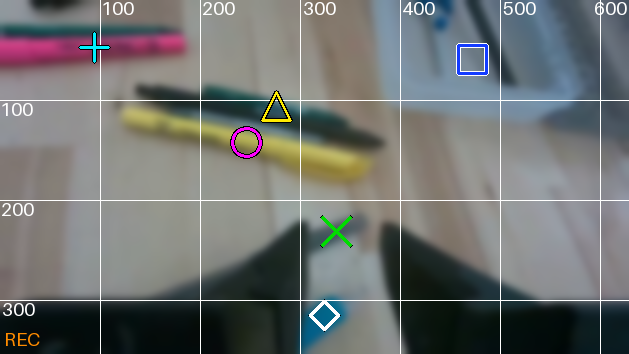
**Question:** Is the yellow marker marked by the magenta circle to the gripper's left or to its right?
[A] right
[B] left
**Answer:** B

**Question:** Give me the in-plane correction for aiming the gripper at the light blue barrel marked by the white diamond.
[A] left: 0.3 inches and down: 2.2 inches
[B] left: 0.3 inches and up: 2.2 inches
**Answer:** A

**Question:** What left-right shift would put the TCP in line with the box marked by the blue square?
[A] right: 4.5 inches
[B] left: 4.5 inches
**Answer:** A

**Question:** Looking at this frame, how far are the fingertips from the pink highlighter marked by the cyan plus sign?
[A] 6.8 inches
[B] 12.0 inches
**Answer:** A

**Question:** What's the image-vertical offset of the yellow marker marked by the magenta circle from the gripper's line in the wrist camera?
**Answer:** Up: 0.5 inches

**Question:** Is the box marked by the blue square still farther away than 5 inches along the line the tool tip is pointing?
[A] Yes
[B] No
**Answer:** A

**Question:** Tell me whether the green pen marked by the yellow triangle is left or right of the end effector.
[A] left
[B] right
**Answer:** A

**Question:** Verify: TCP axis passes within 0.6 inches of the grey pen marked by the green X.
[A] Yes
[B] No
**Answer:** B

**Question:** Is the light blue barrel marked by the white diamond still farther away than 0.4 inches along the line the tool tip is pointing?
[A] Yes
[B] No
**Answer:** A

